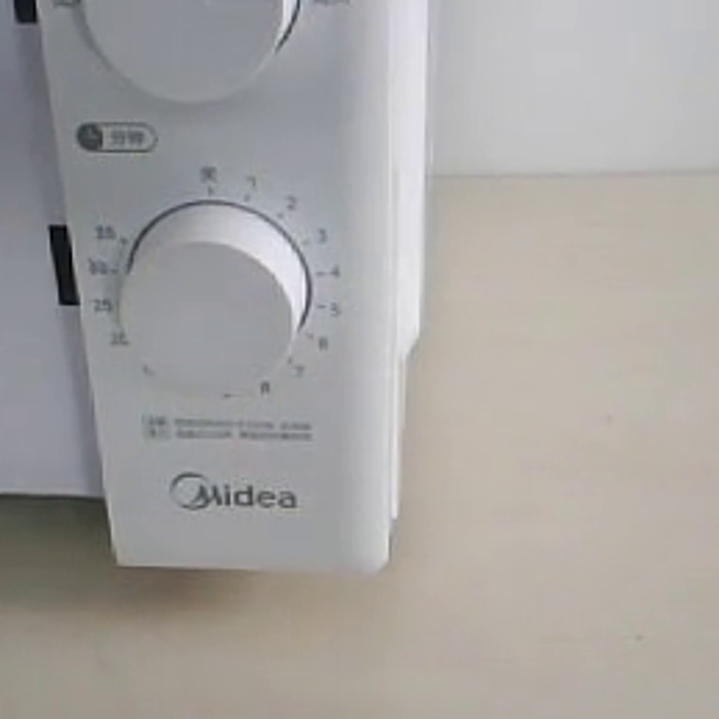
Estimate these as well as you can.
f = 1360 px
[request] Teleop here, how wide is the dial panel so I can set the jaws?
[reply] 4.5 centimeters
